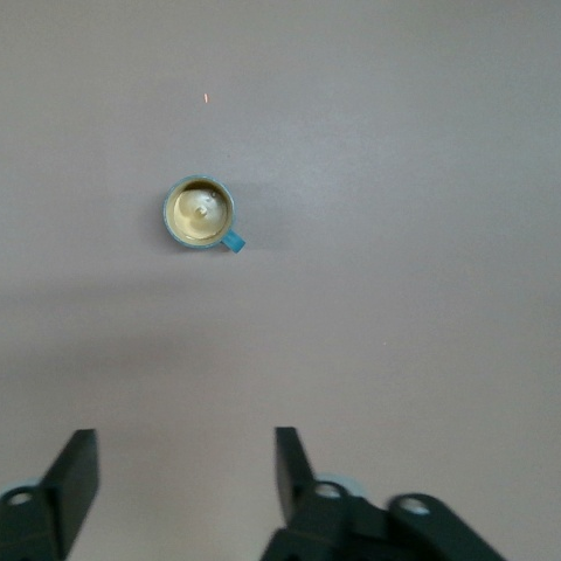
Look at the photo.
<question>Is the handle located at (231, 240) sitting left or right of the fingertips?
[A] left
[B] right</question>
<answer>[B]</answer>
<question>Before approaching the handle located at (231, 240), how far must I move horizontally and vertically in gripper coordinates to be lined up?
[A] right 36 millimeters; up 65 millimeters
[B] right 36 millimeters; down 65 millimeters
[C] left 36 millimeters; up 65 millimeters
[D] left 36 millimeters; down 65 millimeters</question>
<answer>[A]</answer>
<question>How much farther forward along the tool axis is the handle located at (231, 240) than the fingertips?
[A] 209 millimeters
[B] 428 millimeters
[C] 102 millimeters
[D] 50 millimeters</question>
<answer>[B]</answer>
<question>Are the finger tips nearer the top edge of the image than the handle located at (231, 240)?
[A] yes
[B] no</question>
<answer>[B]</answer>
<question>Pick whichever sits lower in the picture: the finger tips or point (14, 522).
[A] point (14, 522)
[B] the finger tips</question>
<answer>[A]</answer>
